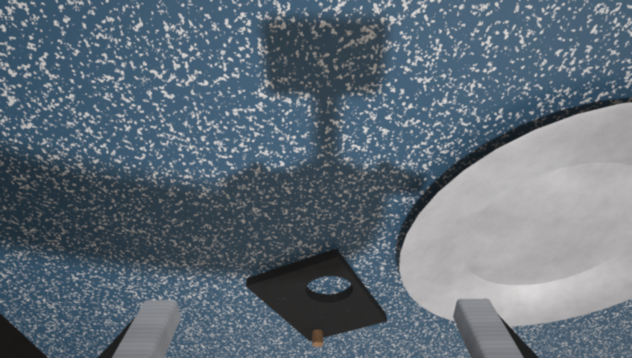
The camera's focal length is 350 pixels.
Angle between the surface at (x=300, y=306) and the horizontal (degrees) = 0 degrees
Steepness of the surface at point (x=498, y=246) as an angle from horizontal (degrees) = 0 degrees
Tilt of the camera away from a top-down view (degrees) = 41 degrees
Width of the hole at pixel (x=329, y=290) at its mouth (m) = 0.044 metres
